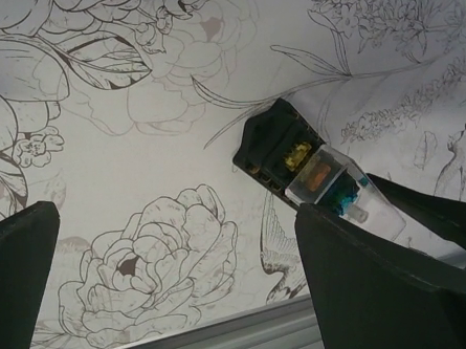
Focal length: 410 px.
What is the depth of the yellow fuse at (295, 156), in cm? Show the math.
Real size ≈ 1.9 cm
Opposite edges: (286, 166), (308, 144)
Apparent size = √((308 - 286)² + (166 - 144)²) = 31 px
Depth = focal length × real size / apparent size = 410 × 1.9 / 31 = 25.1 cm
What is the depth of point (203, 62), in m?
0.226
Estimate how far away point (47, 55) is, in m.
0.183
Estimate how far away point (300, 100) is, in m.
0.277
